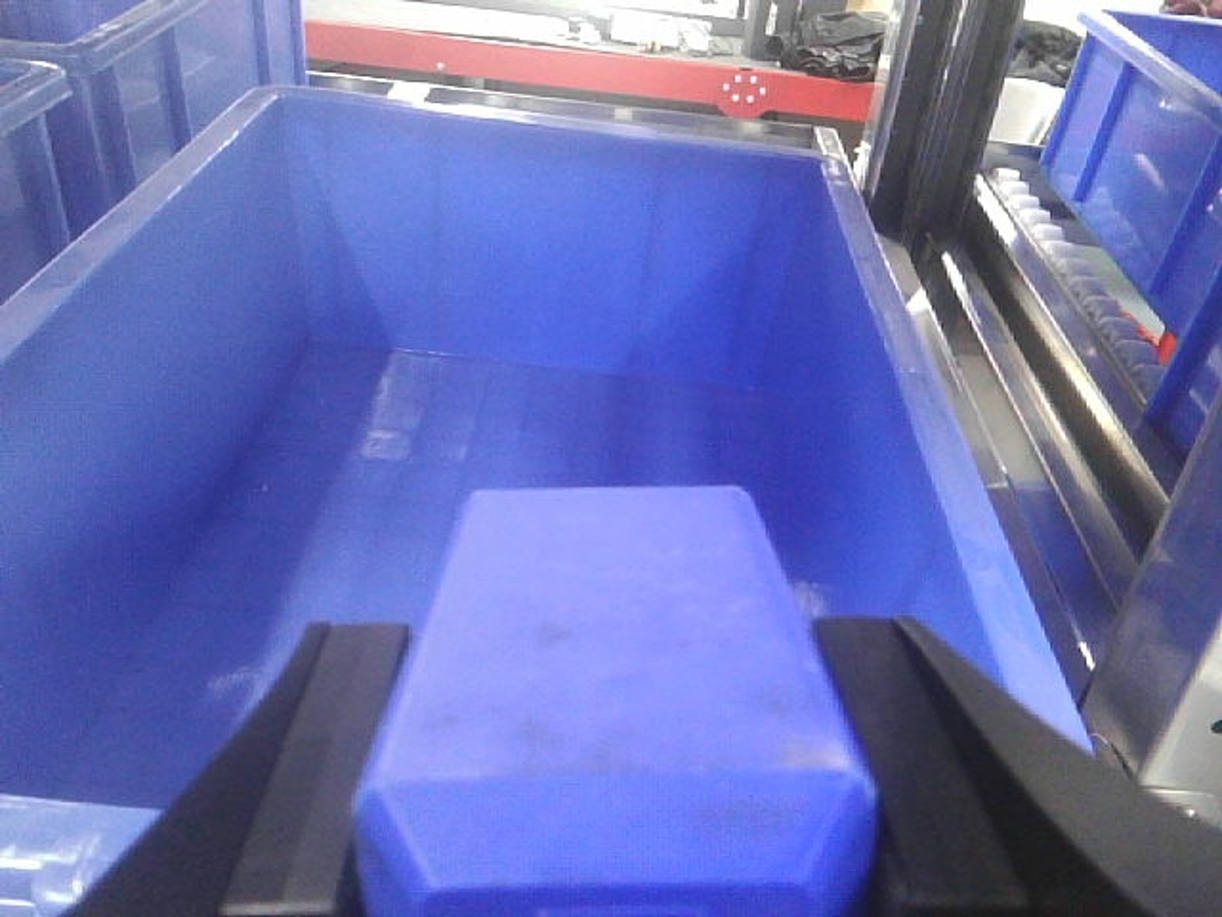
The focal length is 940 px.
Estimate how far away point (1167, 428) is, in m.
0.625
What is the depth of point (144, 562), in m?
0.438
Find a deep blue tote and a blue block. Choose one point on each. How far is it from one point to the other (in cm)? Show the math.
Deep blue tote: at (917, 383), depth ≈ 37.7 cm
Blue block: at (611, 707), depth ≈ 8.0 cm
Gap in the image plane ≈ 12.9 cm
Depth gap = 37.7 − 8.0 = 29.7 cm
Straight-line distance = √(gap in the image plane² + depth gap²) = √(12.9² + 29.7²) = 32.4 cm
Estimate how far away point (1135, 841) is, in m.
0.067
